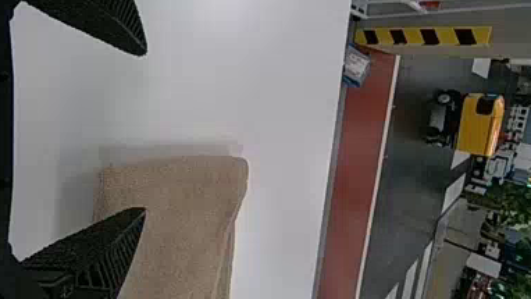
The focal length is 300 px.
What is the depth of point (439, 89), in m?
4.068
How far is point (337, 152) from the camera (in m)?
2.287
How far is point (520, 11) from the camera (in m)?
1.525
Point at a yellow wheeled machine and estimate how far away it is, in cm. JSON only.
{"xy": [467, 114], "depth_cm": 372.6}
